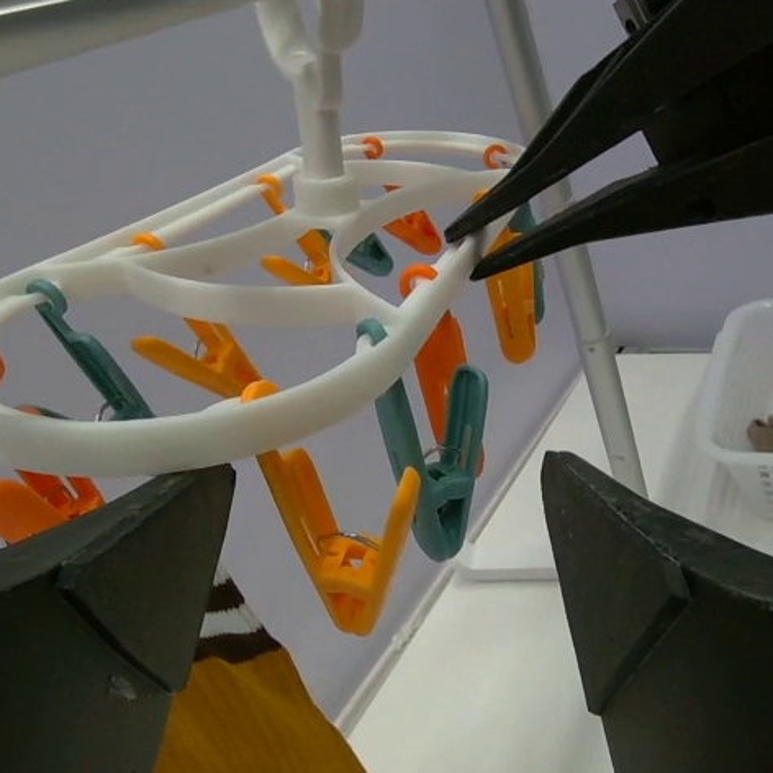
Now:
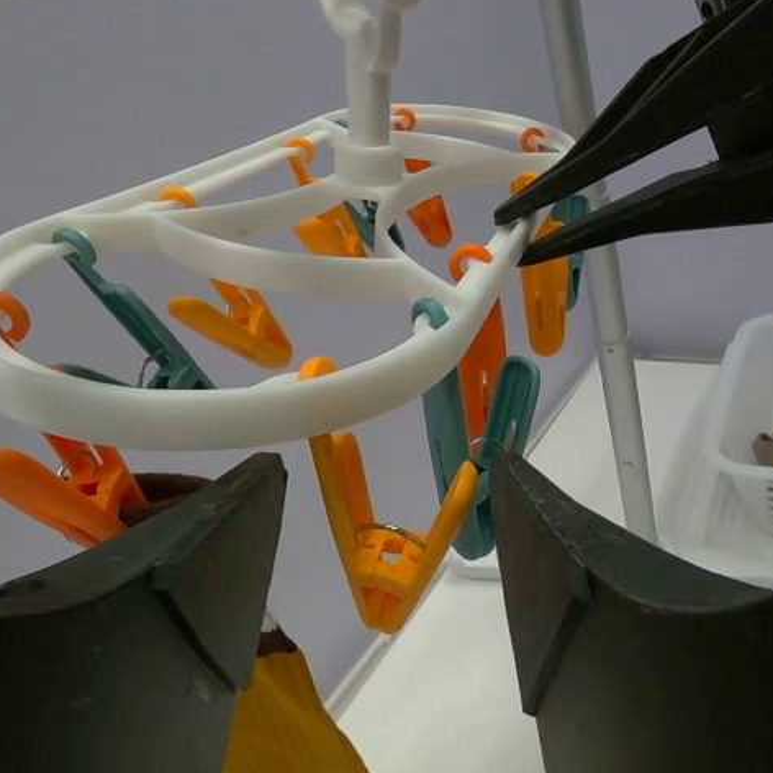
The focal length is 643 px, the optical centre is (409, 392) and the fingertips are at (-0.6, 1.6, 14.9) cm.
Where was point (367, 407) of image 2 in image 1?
[309, 423]
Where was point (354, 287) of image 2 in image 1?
[303, 314]
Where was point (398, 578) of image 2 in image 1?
[359, 582]
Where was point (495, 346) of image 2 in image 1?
[452, 357]
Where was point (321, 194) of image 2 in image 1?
[282, 227]
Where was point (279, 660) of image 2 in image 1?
[265, 662]
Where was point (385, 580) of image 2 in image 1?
[348, 585]
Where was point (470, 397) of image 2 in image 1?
[433, 407]
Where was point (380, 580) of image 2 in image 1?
[344, 585]
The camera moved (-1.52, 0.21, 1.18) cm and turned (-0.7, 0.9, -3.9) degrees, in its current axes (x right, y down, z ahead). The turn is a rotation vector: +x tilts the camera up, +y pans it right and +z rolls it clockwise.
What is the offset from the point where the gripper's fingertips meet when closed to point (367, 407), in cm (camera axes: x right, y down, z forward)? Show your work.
In image 1: (309, 423)
Lens distortion: small
Without the rotation = (309, 423) rotated by (0.7, -0.9, 3.9) degrees = (297, 408)
Parallax in x = 297 − 367 = -70 px
Pixels from centre = 297 − 409 = -112 px
Depth = (focal length × move right − pixels from centre × move ahead) ÷ parallax = (643 × (-1.52) − (-112) × 1.18) ÷ (-70) = (-977.36 − (-132.16)) ÷ (-70) = -845.2 ÷ (-70) = 12.1 cm
Right of the camera = (x − centre x) × depth ÷ focal length = (367 − 409) × 12.1 ÷ 643 = -0.8 cm
Down from the camera = (y − centre y) × depth ÷ focal length = (407 − 392) × 12.1 ÷ 643 = 0.3 cm
From the fingertips = (right, down, depth) − fingertips = (-0.8, 0.3, 12.1) − (-0.6, 1.6, 14.9) = (-0.2, -1.3, -2.8) cm
Between the fingers? no
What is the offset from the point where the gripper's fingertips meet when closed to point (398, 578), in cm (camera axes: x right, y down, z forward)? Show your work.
In image 1: (359, 582)
Lens distortion: small
Without the rotation = (359, 582) rotated by (0.7, -0.9, 3.9) degrees = (337, 570)
Parallax in x = 337 − 398 = -61 px
Pixels from centre = 337 − 409 = -72 px
Depth = (focal length × move right − pixels from centre × move ahead) ÷ parallax = (643 × (-1.52) − (-72) × 1.18) ÷ (-61) = (-977.36 − (-84.96)) ÷ (-61) = -892.4 ÷ (-61) = 14.6 cm
Right of the camera = (x − centre x) × depth ÷ focal length = (398 − 409) × 14.6 ÷ 643 = -0.2 cm
Down from the camera = (y − centre y) × depth ÷ focal length = (578 − 392) × 14.6 ÷ 643 = 4.2 cm
From the fingertips = (right, down, depth) − fingertips = (-0.2, 4.2, 14.6) − (-0.6, 1.6, 14.9) = (0.4, 2.6, -0.3) cm
Between the fingers? maybe
